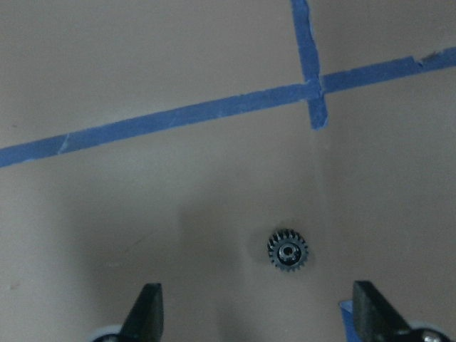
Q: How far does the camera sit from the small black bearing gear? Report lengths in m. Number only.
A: 0.187
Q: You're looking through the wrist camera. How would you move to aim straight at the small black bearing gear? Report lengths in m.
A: right 0.020 and up 0.012
